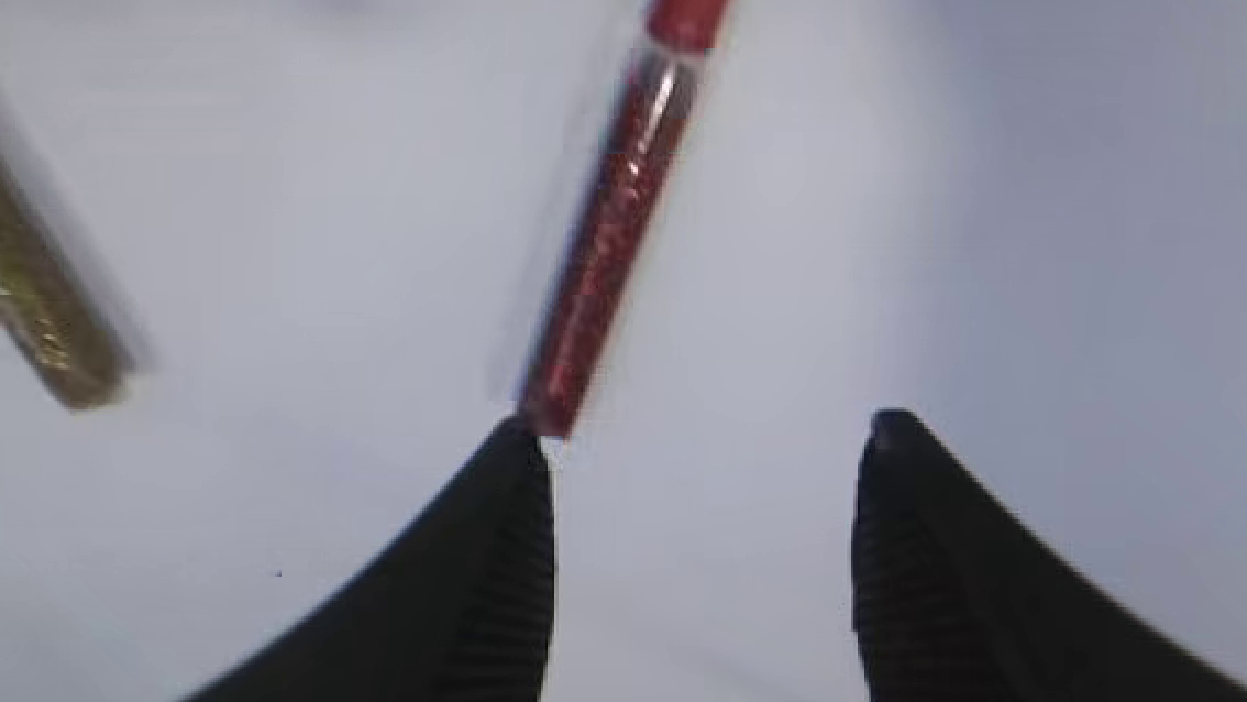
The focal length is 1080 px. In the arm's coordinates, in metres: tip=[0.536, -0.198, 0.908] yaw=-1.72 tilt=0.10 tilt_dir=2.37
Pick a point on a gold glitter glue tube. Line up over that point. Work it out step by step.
Gold glitter glue tube: pixel (51, 320)
Going straight down, the gripper lands at: (718, 78)
Error right in the image ≈ -0.140 m
Error up in the image ≈ -0.051 m
Image right, in the arm's axes = (cos(yaw), sin(yaw)) = (cos(-1.72), sin(-1.72)) = (-0.149, -0.989)
Image up, in the arm's axes = (-sin(yaw), cos(yaw)) = (0.989, -0.149)
Move = error right * image right + error up * image up = -0.140 * (-0.149, -0.989) + (-0.051) * (0.989, -0.149) = (-0.030, 0.146) m
Target = tip + move = (0.536, -0.198) + (-0.030, 0.146) = (0.506, -0.052) m
Distance to move = sqrt((-0.030)^2 + 0.146^2) = 0.149 m
Lined up to begin with (within 0.02 m)? 0.149 >= 0.02, so no
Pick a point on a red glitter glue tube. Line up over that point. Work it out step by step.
Red glitter glue tube: pixel (652, 106)
Going straight down, the gripper lands at: (718, 78)
Error right in the image ≈ -0.013 m
Error up in the image ≈ -0.002 m
Image right, in the arm's axes = (cos(yaw), sin(yaw)) = (cos(-1.72), sin(-1.72)) = (-0.149, -0.989)
Image up, in the arm's axes = (-sin(yaw), cos(yaw)) = (0.989, -0.149)
Move = error right * image right + error up * image up = -0.013 * (-0.149, -0.989) + (-0.002) * (0.989, -0.149) = (0.000, 0.013) m
Target = tip + move = (0.536, -0.198) + (0.000, 0.013) = (0.536, -0.185) m
Distance to move = sqrt(0.000^2 + 0.013^2) = 0.013 m
Lined up to begin with (within 0.02 m)? 0.013 < 0.02, so yes
